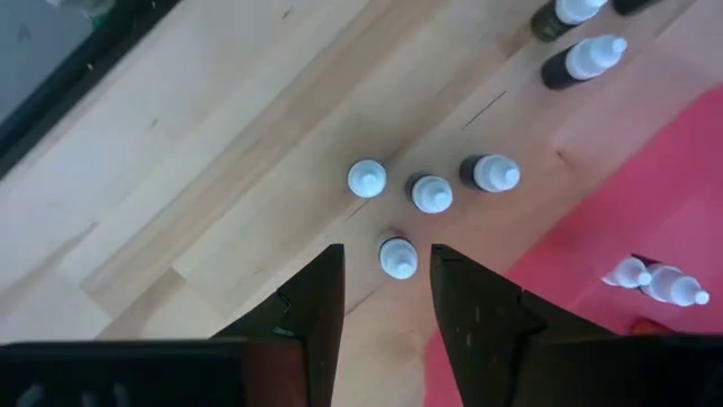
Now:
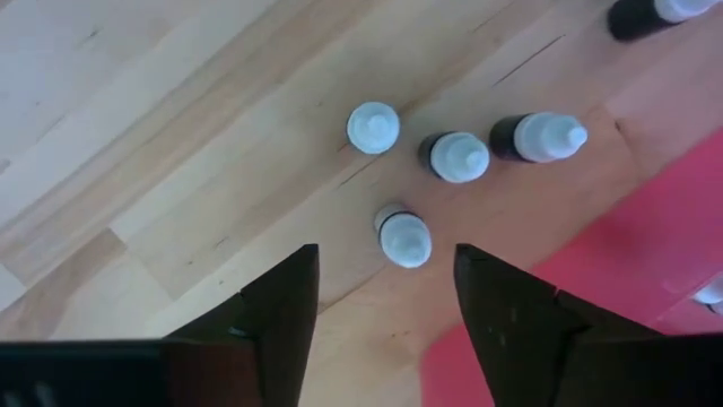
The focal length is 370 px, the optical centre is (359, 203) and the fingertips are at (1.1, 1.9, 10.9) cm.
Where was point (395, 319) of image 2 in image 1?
[398, 321]
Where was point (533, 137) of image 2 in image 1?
[486, 175]
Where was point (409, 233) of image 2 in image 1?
[400, 253]
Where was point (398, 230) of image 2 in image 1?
[392, 251]
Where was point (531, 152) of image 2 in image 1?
[486, 185]
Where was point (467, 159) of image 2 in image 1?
[436, 198]
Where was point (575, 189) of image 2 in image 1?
[530, 206]
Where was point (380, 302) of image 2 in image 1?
[385, 308]
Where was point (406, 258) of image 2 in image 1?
[399, 272]
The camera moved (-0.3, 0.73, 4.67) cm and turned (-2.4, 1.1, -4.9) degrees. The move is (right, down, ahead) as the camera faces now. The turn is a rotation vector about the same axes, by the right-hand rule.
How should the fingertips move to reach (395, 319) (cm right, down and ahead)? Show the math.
In image 1: (398, 321)
Lens distortion: small, but the parallax is too slight for a reliable depth
Estimated depth ≈ 16.9 cm
Right of the camera = (x - centre x) * depth / focal length = (395 - 359) * 16.9 / 370 = 1.6 cm
Down from the camera = (y - centre y) * depth / focal length = (319 - 203) * 16.9 / 370 = 5.3 cm
Offset = (right, down, depth) - fingertips = (1.6, 5.3, 16.9) - (1.1, 1.9, 10.9) = (0.5, 3.4, 6.0) cm
Would closing now pinch that exact spot? no
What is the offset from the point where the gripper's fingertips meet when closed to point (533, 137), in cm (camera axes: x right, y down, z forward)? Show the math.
In image 1: (486, 175)
Lens distortion: small
Without the rotation = (486, 175) rotated by (2.4, -1.1, 4.9) degrees = (481, 170)
Disparity in x = 481 - 533 = -52 px
Pixels from centre = 481 - 359 = 122 px
Depth = (focal length * move right - pixels from centre * move ahead) / disparity = (370 * (-0.3) - 122 * 4.67) / (-52) = (-111 - 569.74) / (-52) = -680.74 / (-52) = 13.1 cm
Right of the camera = (x - centre x) * depth / focal length = (533 - 359) * 13.1 / 370 = 6.2 cm
Down from the camera = (y - centre y) * depth / focal length = (137 - 203) * 13.1 / 370 = -2.3 cm
Offset = (right, down, depth) - fingertips = (6.2, -2.3, 13.1) - (1.1, 1.9, 10.9) = (5.1, -4.2, 2.2) cm
Would closing now pinch that exact spot? no
